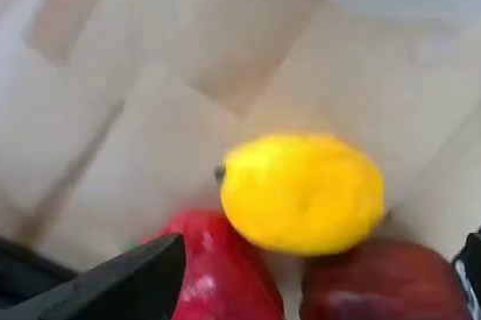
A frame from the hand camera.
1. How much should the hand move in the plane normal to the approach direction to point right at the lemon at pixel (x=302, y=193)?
left: 0.7 cm / up: 0.4 cm
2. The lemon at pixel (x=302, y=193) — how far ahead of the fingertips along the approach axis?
3.7 cm
